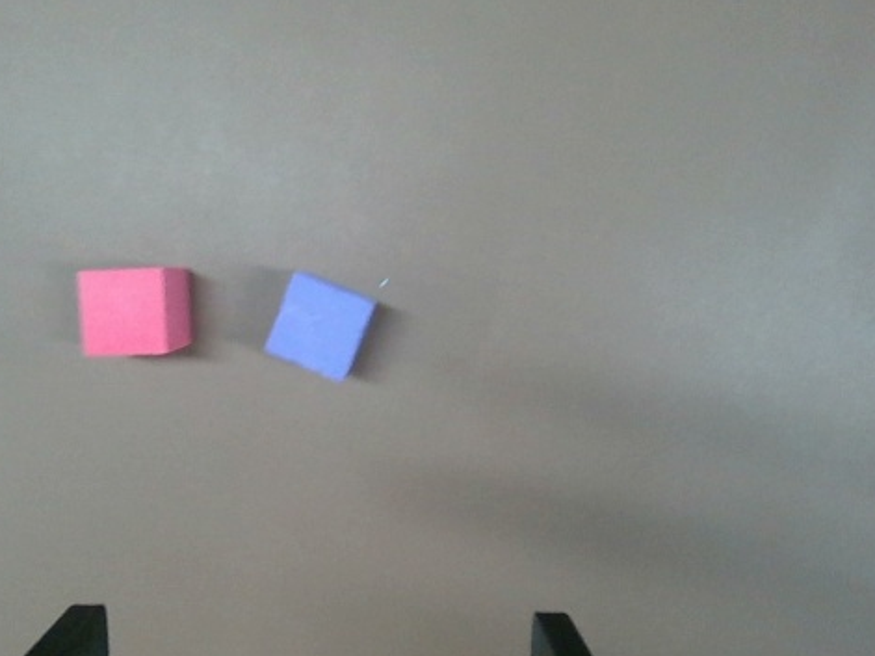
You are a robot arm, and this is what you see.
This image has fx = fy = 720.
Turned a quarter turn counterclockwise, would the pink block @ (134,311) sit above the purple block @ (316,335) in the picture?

No

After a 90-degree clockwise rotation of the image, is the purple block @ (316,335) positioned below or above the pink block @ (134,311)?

Below

